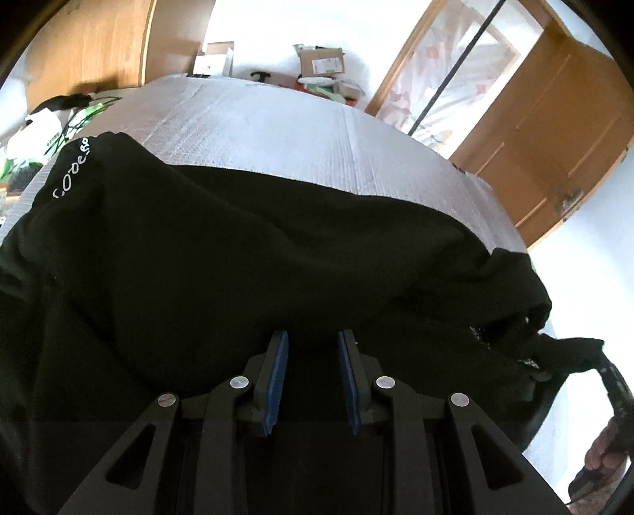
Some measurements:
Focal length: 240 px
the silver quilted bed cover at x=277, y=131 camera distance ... 25.0 cm
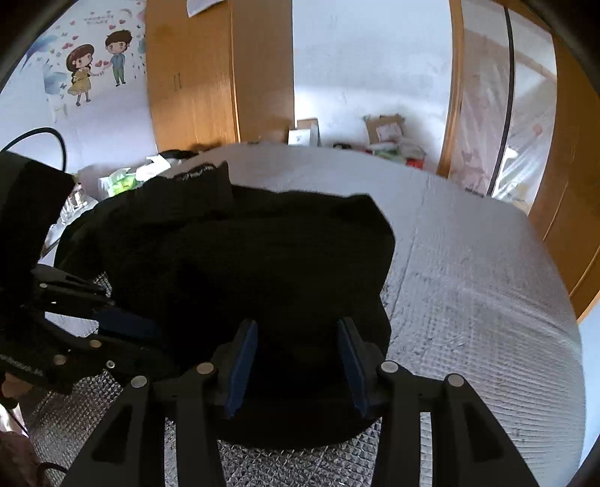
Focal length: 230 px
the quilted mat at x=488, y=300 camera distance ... 16.5 cm
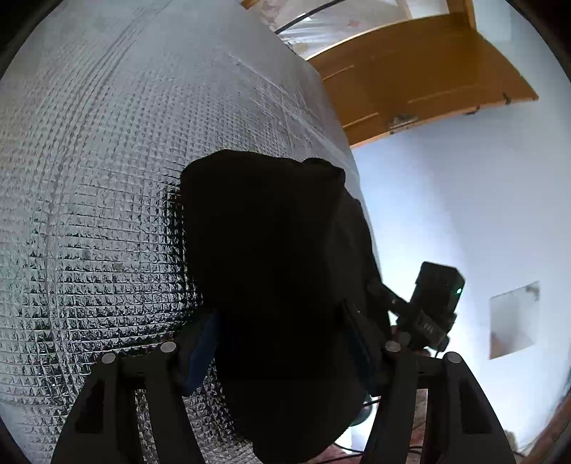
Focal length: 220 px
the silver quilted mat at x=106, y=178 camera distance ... 7.7 cm
